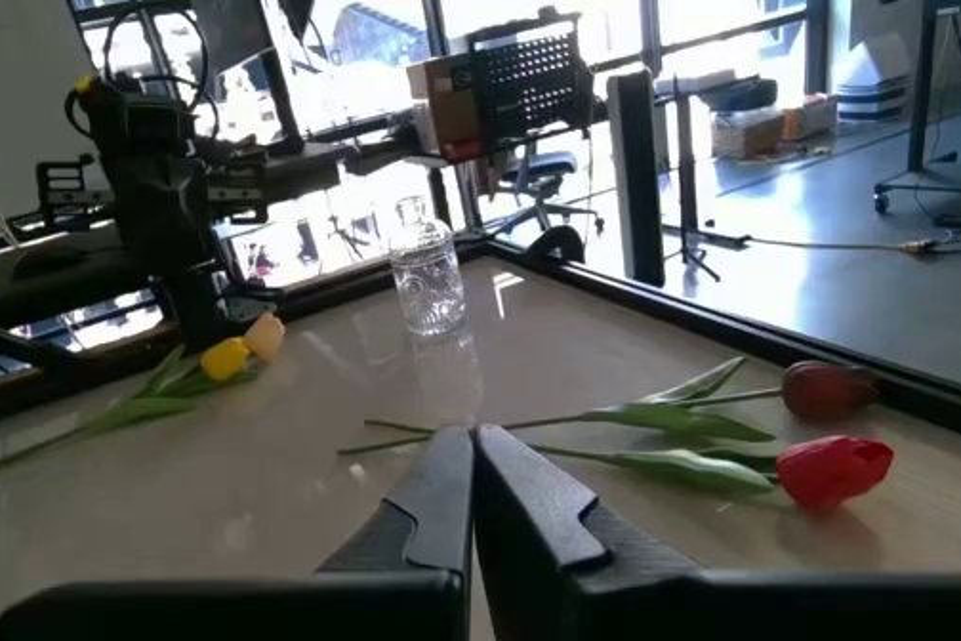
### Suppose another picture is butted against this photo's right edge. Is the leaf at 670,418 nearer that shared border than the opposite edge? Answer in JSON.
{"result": "yes"}

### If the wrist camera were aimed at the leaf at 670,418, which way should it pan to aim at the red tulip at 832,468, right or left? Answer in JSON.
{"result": "right"}

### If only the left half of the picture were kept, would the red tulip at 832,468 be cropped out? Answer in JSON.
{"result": "yes"}

